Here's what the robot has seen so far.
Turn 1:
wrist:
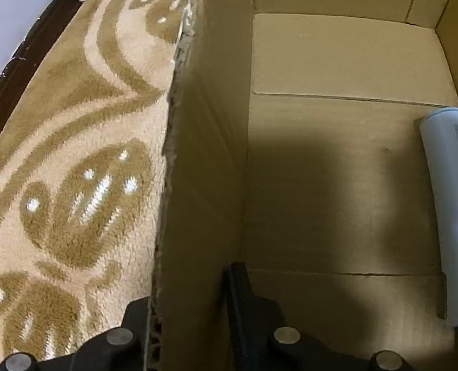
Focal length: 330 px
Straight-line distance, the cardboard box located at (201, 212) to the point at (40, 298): 6.8 in.
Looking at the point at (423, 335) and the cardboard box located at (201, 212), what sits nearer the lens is the cardboard box located at (201, 212).
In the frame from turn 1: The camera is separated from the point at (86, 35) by 11.1 in.
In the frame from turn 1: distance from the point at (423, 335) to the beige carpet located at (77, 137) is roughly 10.2 in
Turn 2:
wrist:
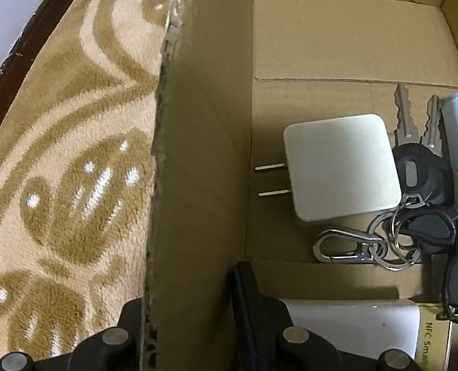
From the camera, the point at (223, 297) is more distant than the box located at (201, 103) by 0.9 in.
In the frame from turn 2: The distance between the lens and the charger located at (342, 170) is 5.6 in.
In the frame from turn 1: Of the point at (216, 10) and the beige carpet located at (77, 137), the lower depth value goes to the point at (216, 10).
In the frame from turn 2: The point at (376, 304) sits 4.8 in from the camera.
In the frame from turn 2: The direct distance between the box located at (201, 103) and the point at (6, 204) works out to 8.6 in.
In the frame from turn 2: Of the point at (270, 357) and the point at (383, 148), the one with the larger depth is the point at (383, 148).
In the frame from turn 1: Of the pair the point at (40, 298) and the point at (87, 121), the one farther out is the point at (87, 121).
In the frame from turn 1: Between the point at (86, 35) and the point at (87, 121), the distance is 4.5 in.
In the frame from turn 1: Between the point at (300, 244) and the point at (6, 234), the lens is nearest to the point at (300, 244).
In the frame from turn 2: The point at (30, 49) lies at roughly 34.9 in from the camera.
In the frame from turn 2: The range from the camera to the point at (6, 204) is 8.7 in.
